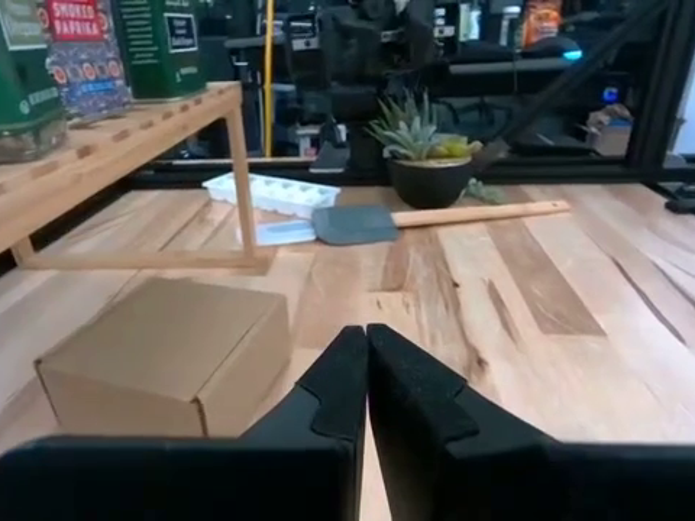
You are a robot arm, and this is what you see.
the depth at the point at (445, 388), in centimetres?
7.2 cm

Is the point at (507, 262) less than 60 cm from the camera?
yes

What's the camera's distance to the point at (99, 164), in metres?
0.191 m

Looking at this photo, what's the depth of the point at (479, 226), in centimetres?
54.7 cm

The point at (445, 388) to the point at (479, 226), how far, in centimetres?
49.7 cm

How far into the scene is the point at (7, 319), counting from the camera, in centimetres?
39.1 cm

